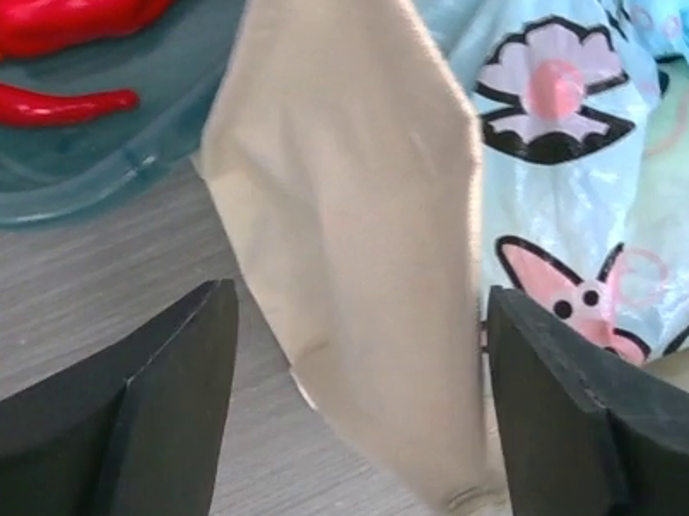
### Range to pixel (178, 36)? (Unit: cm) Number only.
40.3

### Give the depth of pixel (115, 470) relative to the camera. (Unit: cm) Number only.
8.3

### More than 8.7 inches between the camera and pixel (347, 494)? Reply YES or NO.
YES

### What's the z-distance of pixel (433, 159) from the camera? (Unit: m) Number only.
0.156

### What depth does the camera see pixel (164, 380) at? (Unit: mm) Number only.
101

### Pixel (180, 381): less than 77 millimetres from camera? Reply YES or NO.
NO

